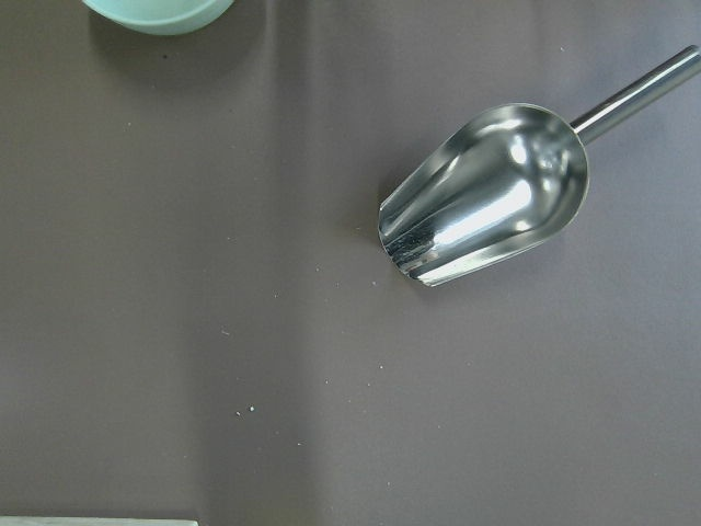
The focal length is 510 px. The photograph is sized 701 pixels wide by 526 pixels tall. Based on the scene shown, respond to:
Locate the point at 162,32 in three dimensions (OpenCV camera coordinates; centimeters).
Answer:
(-12.9, -15.7, 34.6)

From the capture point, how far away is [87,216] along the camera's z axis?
38.6 centimetres

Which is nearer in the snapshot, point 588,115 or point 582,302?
point 588,115

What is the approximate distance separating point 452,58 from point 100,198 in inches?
11.33

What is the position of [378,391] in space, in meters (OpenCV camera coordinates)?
(0.020, 0.097, 0.379)

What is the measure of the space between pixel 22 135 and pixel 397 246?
0.982ft

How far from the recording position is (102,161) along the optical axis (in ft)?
1.267

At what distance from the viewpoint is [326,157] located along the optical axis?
383mm

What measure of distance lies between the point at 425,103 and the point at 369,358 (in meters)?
0.197

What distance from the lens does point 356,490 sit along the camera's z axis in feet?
1.239

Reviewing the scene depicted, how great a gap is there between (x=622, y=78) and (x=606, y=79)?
0.012 meters

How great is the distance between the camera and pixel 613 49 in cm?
37.9

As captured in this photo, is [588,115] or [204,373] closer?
[588,115]

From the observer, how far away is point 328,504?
37.8 cm

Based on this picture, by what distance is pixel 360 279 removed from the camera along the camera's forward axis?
0.381 metres

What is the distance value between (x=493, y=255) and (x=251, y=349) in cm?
19.0

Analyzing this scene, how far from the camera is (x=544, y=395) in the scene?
14.79 inches

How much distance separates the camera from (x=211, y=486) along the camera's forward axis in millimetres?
380

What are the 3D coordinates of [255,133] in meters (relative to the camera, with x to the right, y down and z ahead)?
(-0.073, -0.097, 0.384)

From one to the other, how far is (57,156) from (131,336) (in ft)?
0.492
